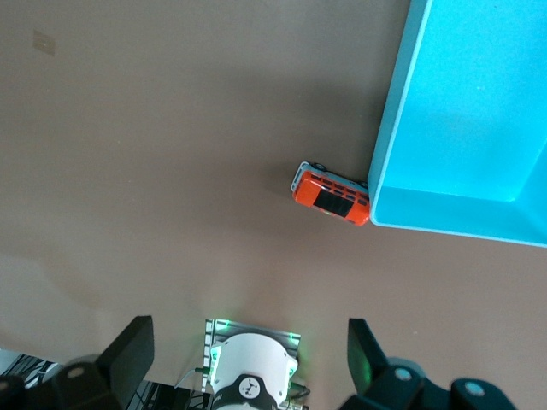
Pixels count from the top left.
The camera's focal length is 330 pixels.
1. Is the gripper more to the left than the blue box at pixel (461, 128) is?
Yes.
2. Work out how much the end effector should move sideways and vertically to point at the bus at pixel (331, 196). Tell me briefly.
Translate 8.8cm right and 4.1cm up.
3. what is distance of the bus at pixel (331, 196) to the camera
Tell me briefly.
Roughly 44.4cm from the viewpoint.
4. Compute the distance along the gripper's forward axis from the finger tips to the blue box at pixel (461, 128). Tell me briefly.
Close to 28.9cm.
